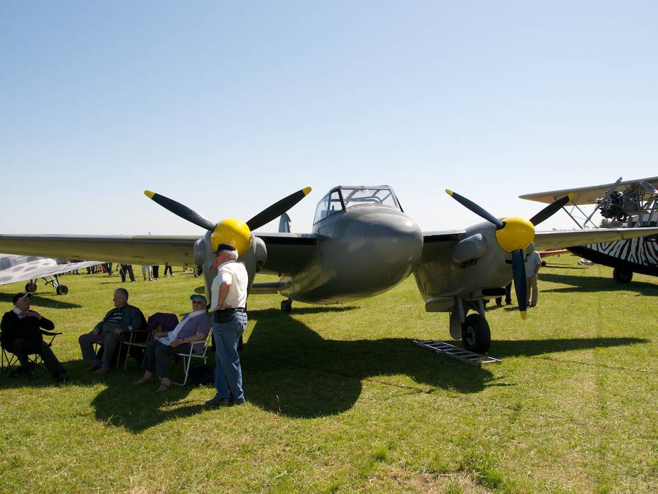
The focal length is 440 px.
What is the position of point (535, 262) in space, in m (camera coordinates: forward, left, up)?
(12.90, -6.09, -0.45)

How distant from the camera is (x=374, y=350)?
9242 millimetres

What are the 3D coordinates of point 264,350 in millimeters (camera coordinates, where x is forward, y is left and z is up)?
(9359, 1370, -2219)

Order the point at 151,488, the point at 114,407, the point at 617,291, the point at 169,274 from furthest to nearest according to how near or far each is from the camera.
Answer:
the point at 169,274 → the point at 617,291 → the point at 114,407 → the point at 151,488

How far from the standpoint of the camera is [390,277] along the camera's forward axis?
729 cm

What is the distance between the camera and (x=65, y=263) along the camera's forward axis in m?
24.6

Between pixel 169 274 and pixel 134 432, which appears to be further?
pixel 169 274

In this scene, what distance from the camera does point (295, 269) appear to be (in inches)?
379

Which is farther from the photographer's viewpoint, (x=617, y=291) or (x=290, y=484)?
(x=617, y=291)

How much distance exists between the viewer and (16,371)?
719 cm

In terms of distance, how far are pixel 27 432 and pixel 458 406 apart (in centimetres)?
503

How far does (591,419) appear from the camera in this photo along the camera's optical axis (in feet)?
16.7

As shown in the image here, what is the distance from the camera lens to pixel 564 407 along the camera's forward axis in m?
5.50

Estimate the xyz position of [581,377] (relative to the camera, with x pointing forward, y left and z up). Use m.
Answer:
(6.85, -3.95, -2.03)

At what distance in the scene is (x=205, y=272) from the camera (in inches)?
269

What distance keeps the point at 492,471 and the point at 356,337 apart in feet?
22.9

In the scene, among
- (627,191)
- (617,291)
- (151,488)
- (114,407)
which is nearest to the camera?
(151,488)

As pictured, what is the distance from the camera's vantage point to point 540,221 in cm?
886

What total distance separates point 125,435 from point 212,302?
5.61 feet

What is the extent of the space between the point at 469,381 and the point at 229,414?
3661mm

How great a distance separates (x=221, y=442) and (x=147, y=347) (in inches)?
109

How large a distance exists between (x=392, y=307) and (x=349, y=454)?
1136cm

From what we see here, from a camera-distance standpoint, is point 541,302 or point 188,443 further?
point 541,302
